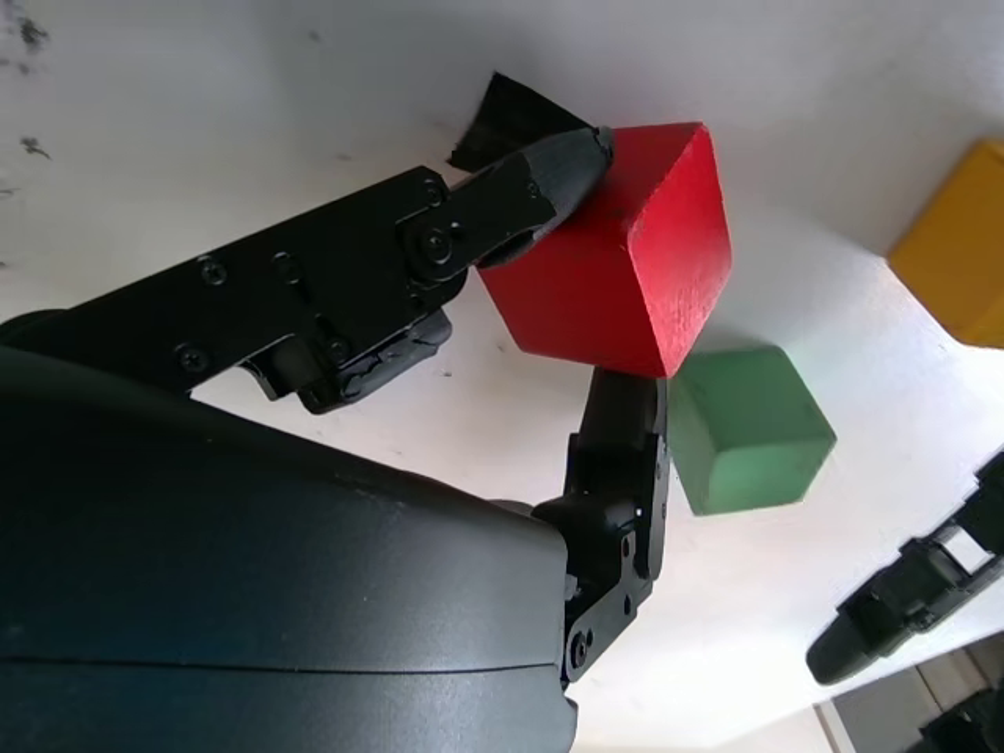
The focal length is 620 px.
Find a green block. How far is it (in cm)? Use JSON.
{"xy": [750, 435], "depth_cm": 20.0}
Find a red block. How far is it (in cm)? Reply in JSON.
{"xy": [618, 289], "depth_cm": 12.6}
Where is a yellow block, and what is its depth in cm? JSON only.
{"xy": [949, 258], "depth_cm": 17.8}
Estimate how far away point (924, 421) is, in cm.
26.8
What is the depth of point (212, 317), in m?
0.07
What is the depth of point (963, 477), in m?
0.31
